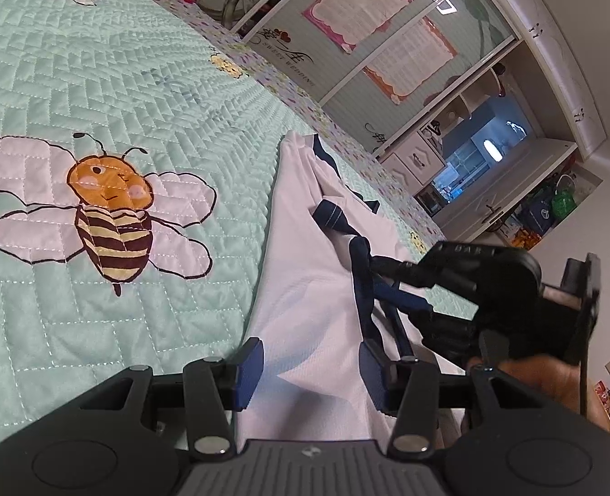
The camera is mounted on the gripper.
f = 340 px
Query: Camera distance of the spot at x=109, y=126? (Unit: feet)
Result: About 0.6 feet.
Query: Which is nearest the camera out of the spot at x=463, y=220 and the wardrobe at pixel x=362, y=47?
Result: The wardrobe at pixel x=362, y=47.
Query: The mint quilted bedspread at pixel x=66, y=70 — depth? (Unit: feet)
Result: About 0.6 feet.
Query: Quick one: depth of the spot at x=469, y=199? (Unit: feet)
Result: About 9.9 feet.
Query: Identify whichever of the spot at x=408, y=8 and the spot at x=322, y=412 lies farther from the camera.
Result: The spot at x=408, y=8.
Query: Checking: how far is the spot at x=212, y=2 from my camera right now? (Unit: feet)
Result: About 5.8 feet.
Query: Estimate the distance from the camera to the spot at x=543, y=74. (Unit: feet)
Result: About 6.4 feet.
